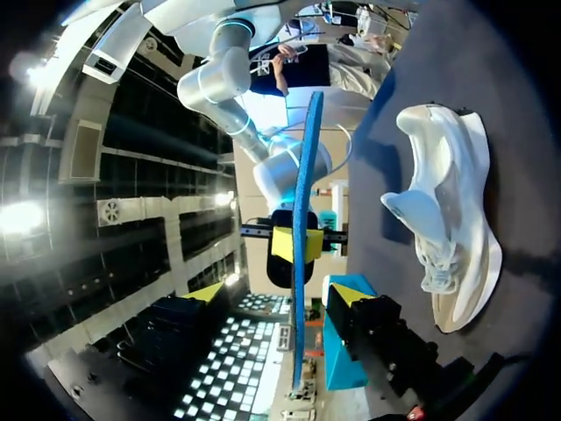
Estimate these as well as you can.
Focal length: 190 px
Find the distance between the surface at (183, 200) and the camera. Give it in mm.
4929 millimetres
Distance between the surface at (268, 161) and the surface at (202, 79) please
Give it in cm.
27.1 centimetres
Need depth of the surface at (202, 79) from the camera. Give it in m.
0.327 metres
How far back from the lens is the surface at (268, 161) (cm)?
39.9 centimetres
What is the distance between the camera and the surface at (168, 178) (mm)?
4325 millimetres
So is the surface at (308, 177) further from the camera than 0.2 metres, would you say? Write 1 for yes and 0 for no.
0
